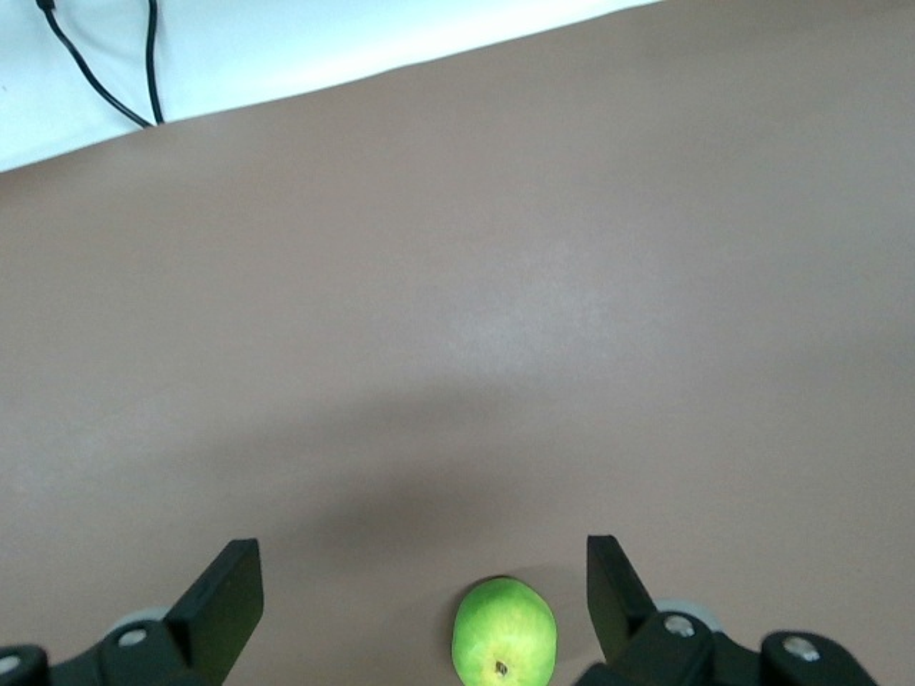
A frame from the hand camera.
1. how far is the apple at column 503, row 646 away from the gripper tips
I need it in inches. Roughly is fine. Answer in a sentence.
The gap from the gripper tips to the apple at column 503, row 646 is around 10 in.
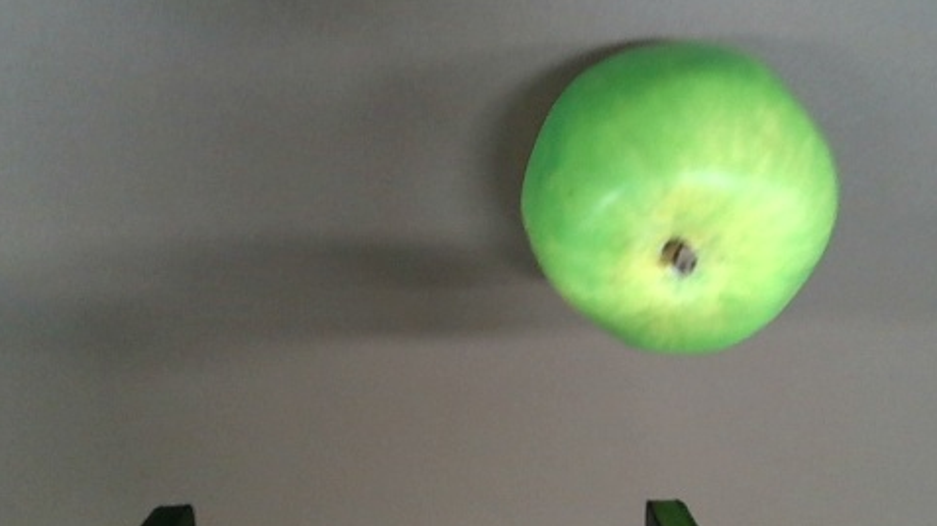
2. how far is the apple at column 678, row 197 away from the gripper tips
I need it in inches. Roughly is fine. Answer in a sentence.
The gap from the gripper tips to the apple at column 678, row 197 is around 4 in.
